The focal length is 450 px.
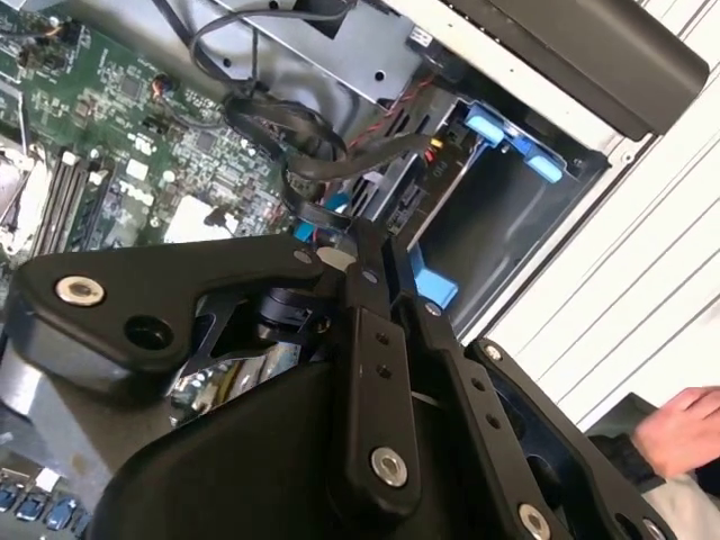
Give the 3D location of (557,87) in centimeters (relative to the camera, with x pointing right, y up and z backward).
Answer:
(7.5, 6.8, -16.7)

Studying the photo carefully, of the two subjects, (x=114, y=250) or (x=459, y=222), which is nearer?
(x=114, y=250)

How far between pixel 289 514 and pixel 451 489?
0.03 metres

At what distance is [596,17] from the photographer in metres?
0.16

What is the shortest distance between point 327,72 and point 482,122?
9.2 centimetres

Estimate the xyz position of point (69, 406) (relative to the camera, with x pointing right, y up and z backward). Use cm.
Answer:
(-4.2, -2.0, -6.4)

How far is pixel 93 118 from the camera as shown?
317 mm

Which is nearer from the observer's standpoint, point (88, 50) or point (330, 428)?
point (330, 428)

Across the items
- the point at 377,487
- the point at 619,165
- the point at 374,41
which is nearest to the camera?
the point at 377,487

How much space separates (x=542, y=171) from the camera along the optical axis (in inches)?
7.46

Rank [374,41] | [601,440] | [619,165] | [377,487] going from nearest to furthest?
[377,487], [619,165], [374,41], [601,440]

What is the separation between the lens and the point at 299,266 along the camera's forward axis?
109 millimetres

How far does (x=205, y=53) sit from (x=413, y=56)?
0.535 ft

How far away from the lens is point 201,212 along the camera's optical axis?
34.3 cm

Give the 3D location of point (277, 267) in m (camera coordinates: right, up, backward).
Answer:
(-0.019, 0.000, -0.103)

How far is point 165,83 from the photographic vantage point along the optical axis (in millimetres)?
302

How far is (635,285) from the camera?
39.6 centimetres

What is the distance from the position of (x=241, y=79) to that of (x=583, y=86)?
0.767 ft

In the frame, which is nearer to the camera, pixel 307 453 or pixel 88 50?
pixel 307 453

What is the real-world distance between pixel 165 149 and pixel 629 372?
0.47 m

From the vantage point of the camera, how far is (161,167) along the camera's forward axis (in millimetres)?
332

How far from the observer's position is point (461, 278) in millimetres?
256

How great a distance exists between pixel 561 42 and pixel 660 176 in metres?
0.25
